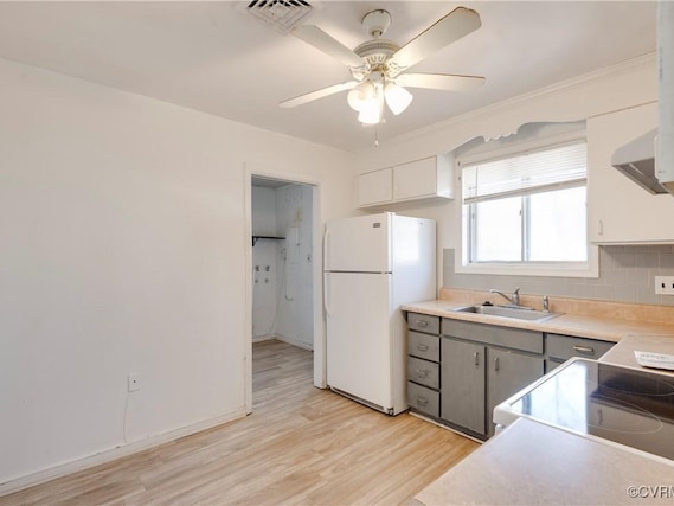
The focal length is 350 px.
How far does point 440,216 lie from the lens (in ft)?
10.8

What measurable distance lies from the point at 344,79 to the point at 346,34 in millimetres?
413

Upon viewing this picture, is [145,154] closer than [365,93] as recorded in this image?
No

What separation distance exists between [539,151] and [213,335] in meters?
2.85

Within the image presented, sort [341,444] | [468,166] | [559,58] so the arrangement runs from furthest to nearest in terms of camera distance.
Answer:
[468,166]
[341,444]
[559,58]

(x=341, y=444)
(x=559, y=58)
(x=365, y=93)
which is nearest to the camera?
(x=365, y=93)

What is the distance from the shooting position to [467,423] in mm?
2492

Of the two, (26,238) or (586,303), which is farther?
(586,303)

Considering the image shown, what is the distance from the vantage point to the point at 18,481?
1868mm

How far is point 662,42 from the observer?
494 mm

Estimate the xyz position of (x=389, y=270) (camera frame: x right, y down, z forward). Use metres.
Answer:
(0.41, 0.14, 2.80)

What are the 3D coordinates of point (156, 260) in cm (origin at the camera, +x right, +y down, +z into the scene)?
(-126, 5, 240)

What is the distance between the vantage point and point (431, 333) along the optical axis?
273 centimetres

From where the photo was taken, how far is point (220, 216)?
2.73 meters

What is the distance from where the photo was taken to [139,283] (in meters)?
2.32

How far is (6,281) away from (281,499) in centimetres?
192

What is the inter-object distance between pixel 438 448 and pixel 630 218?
5.99ft

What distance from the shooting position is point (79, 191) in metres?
2.10

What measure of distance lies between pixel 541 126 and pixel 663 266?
120 cm

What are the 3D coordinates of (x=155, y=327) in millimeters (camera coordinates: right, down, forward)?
(-1267, 520, 2391)

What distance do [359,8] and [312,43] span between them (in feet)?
1.09

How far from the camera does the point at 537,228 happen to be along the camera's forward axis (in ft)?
9.13

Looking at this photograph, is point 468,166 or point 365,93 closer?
point 365,93
